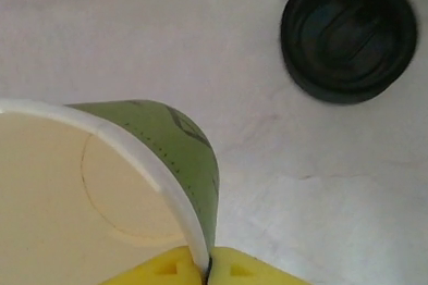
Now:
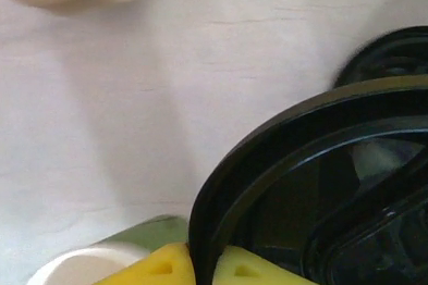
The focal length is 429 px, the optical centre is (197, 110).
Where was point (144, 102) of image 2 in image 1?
[154, 48]
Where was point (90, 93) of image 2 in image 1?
[113, 42]
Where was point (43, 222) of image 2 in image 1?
hidden
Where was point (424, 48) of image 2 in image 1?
out of view
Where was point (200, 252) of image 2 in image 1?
on the gripper
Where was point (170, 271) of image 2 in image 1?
on the gripper
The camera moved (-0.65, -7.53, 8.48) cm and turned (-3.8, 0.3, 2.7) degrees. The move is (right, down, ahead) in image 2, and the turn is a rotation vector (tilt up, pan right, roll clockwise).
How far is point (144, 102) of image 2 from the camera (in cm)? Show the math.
Same point in image 1: (154, 48)
Lens distortion: small
Corrected for the turn = (154, 48) rotated by (3.8, -0.3, -2.7) degrees = (148, 21)
Shift in y = 21 - 102 = -81 px
Pixels from centre = 21 - 110 = -89 px
Depth = (focal length * move down - pixels from centre * move ahead) / shift = (429 * (-7.53) - (-89) * 8.48) / (-81) = (-3230.37 - (-754.72)) / (-81) = -2475.65 / (-81) = 30.6 cm
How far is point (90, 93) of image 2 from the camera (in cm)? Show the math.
Same point in image 1: (113, 42)
Lens distortion: small
Corrected for the turn = (113, 42) rotated by (3.8, -0.3, -2.7) degrees = (106, 17)
Shift in y = 17 - 93 = -76 px
Pixels from centre = 17 - 110 = -93 px
Depth = (focal length * move down - pixels from centre * move ahead) / shift = (429 * (-7.53) - (-93) * 8.48) / (-76) = (-3230.37 - (-788.64)) / (-76) = -2441.73 / (-76) = 32.1 cm
